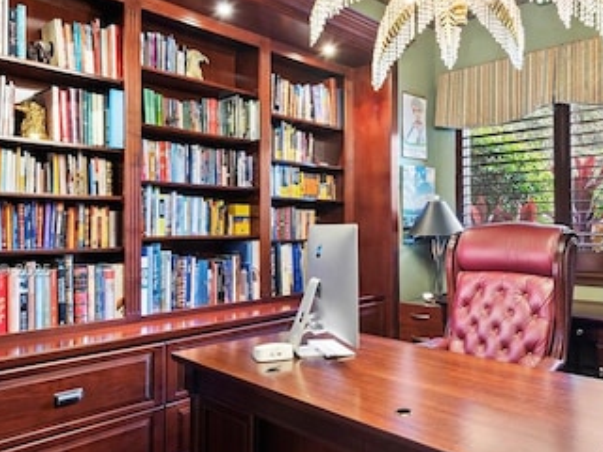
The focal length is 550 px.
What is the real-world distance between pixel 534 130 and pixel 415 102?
0.88 meters

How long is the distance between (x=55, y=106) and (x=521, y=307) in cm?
225

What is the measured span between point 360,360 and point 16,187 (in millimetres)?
1718

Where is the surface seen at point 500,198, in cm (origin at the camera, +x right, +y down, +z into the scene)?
(144, -20, 377)

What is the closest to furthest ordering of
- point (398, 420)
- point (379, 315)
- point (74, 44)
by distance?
point (398, 420)
point (74, 44)
point (379, 315)

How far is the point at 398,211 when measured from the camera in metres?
3.76

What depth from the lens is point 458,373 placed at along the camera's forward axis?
1633mm

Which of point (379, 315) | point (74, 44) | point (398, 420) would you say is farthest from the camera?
point (379, 315)

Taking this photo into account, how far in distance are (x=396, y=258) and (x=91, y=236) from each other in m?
1.86

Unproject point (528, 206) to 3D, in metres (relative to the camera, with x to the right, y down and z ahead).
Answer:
(1.57, -0.14, 3.57)

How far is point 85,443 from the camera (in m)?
2.40

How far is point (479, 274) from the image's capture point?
248 centimetres

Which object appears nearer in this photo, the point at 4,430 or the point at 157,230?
the point at 4,430

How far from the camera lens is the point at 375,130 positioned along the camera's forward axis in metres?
3.78

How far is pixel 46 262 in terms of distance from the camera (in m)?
2.89

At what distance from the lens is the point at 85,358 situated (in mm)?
2417

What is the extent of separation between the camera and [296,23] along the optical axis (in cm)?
324

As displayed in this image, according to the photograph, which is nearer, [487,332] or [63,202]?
[487,332]

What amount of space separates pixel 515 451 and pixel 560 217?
8.85 feet

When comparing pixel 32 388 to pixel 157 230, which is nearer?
pixel 32 388

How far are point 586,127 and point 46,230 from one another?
3.04m

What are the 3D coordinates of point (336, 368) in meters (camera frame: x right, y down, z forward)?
(0.12, 0.48, 1.81)

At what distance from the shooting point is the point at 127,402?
98.9 inches
